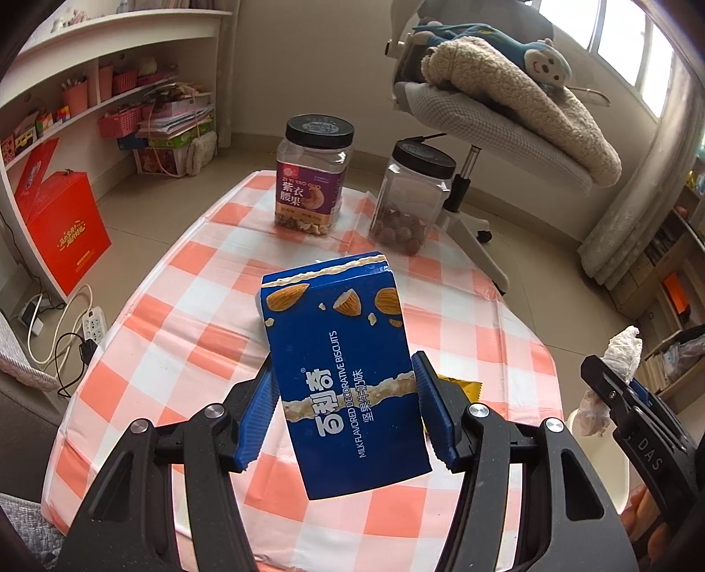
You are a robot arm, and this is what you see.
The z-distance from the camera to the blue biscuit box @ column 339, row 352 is 101 millimeters.
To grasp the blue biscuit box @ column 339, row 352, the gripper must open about 52 millimeters.
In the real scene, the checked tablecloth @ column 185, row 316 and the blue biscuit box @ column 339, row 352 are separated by 265 millimeters, point to point.
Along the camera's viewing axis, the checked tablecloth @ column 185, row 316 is 284 millimeters out.
